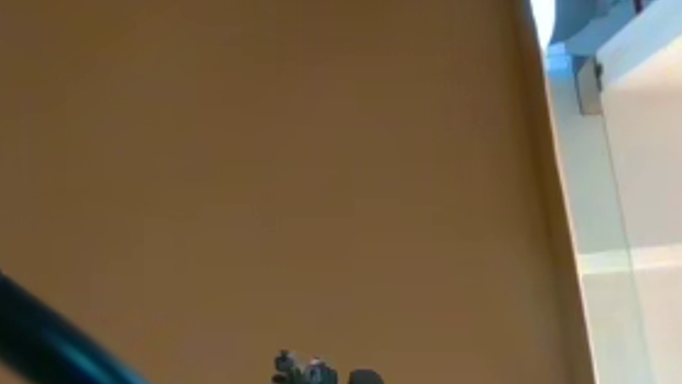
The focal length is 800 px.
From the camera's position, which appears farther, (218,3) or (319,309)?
(218,3)

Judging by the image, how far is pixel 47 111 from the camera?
3.077ft

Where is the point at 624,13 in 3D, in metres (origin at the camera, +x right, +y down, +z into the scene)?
(0.668, -0.420, 1.826)

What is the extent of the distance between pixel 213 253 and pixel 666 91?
146.3 centimetres

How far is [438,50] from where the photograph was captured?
96.1 centimetres

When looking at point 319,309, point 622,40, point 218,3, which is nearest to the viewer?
point 319,309

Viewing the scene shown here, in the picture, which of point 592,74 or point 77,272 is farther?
point 592,74

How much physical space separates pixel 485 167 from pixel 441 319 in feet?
0.602

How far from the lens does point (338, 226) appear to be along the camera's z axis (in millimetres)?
922

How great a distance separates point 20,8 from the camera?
3.144 feet

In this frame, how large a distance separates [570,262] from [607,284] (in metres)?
1.121

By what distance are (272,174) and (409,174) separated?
160 mm

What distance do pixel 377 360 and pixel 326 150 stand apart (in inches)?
9.68

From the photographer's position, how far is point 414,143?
0.940 m

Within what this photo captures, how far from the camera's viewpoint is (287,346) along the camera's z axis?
2.948 feet

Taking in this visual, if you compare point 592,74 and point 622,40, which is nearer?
point 622,40

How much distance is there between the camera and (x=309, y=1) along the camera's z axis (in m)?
0.968

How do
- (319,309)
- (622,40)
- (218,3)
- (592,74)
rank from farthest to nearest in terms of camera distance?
(592,74) → (622,40) → (218,3) → (319,309)

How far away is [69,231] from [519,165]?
20.70 inches

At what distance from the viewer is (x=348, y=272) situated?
0.914m

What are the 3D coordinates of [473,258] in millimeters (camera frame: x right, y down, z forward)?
(152, 75, 919)

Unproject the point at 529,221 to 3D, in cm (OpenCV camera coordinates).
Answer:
(22.0, 3.3, 92.7)

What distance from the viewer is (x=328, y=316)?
35.61 inches
